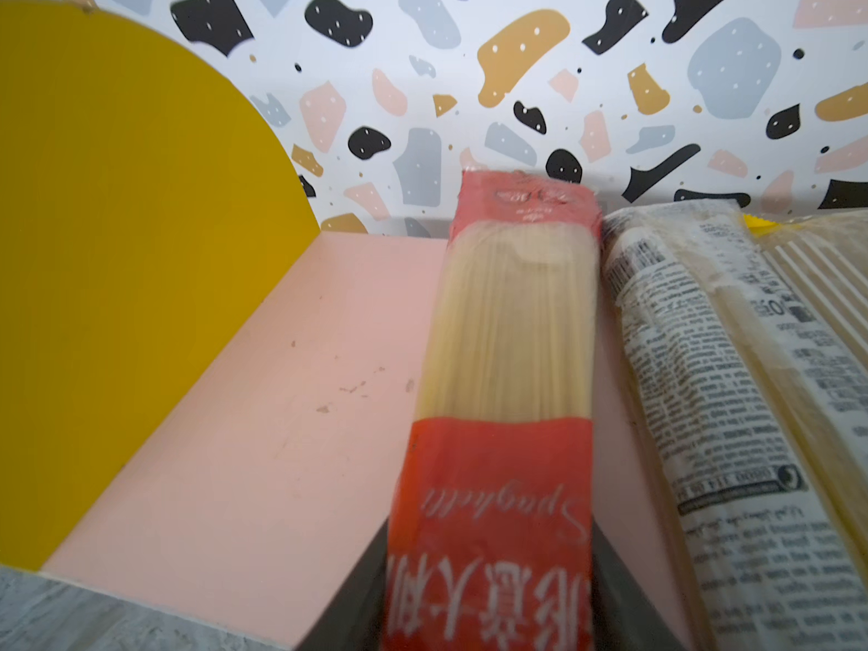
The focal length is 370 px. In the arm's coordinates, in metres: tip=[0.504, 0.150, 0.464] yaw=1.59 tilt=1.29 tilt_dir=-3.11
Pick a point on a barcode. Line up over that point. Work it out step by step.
Barcode: at (637, 256)
Where the gripper would land: (493, 575)
Gap right in the picture ≈ 0.072 m
Gap up in the picture ≈ 0.111 m
Picture right, in the arm's axes = (cos(yaw), sin(yaw)) = (cos(1.59), sin(1.59)) = (-0.019, 1.000)
Picture up, in the arm's axes = (-sin(yaw), cos(yaw)) = (-1.000, -0.019)
Move = gap right · picture right + gap up · picture up = 0.072 · (-0.019, 1.000) + 0.111 · (-1.000, -0.019) = (-0.112, 0.070) m
Goal = tip + move = (0.504, 0.150) + (-0.112, 0.070) = (0.392, 0.220) m
Length of the move = √((-0.112)² + 0.070²) = 0.132 m
Lined up to begin with (within 0.02 m)? 0.132 ≥ 0.02, so no
